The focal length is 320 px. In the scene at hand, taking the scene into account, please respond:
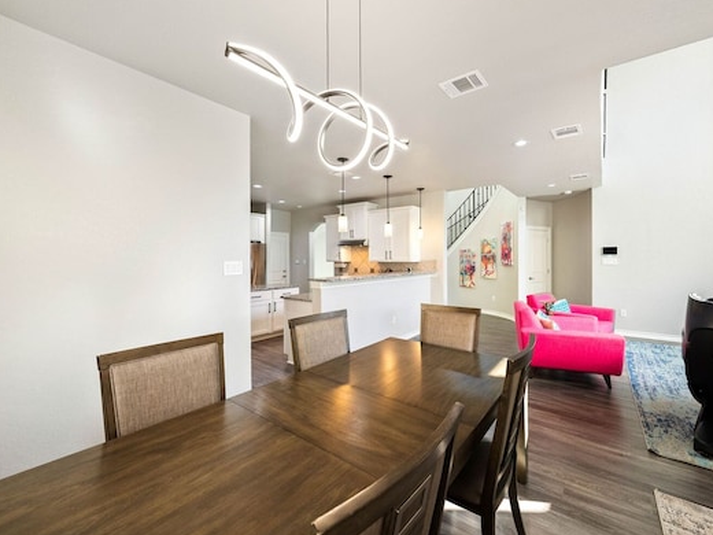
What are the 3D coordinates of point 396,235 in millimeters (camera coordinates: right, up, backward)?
(850, 660, -6360)

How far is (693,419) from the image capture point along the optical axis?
2.54 metres

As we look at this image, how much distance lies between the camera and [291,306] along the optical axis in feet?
15.0

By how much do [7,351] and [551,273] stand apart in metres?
8.85

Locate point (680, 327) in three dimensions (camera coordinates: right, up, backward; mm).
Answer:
(5387, -981, -4914)

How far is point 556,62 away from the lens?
2.00 metres

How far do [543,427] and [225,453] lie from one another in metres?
2.55

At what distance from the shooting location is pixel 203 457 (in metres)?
1.10

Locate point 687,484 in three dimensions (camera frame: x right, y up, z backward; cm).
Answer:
(205, -134, -185)

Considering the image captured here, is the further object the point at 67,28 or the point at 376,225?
the point at 376,225

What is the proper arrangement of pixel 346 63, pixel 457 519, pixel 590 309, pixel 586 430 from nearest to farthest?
1. pixel 457 519
2. pixel 346 63
3. pixel 586 430
4. pixel 590 309

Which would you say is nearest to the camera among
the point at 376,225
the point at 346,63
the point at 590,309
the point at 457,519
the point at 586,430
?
the point at 457,519

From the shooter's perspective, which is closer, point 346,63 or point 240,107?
point 346,63

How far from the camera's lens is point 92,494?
0.93 m

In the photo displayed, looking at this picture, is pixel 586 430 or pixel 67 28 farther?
pixel 586 430

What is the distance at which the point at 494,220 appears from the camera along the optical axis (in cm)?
754

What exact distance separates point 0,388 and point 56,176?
1.25 m

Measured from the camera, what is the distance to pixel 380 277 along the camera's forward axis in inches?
191

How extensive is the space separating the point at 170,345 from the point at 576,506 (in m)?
2.33

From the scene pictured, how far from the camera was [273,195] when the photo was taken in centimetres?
666

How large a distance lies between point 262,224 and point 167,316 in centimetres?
510

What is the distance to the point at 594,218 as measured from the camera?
568cm

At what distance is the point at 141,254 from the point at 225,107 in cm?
142
